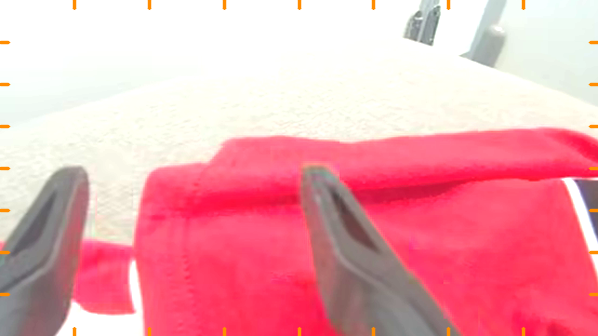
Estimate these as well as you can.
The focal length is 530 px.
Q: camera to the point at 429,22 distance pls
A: I'd estimate 111.5 cm.
